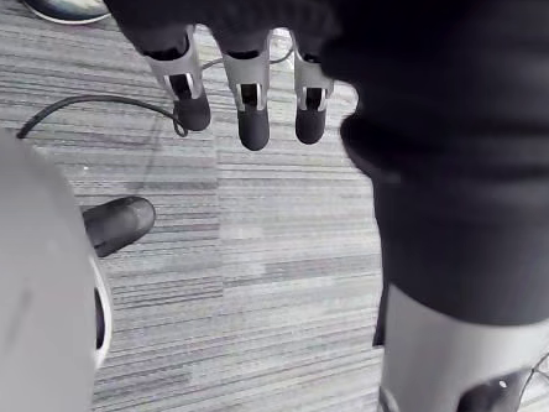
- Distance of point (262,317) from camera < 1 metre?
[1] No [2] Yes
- [2]
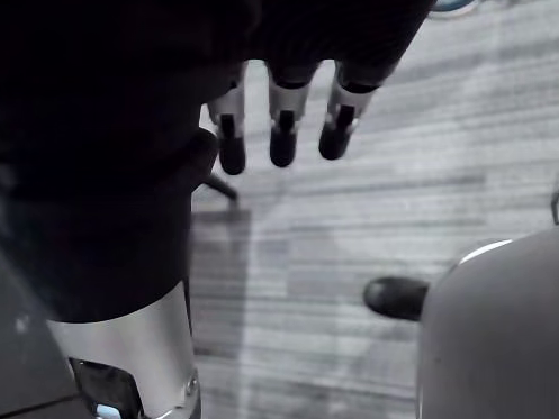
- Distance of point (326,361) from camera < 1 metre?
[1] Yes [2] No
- [1]
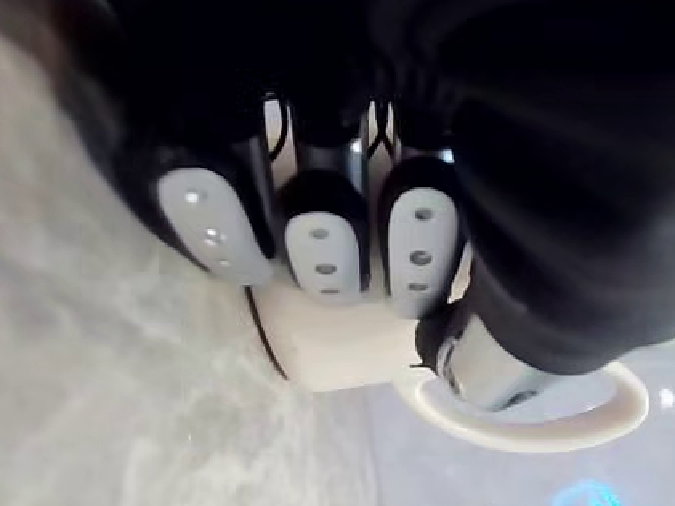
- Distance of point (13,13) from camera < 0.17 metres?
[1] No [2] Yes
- [2]
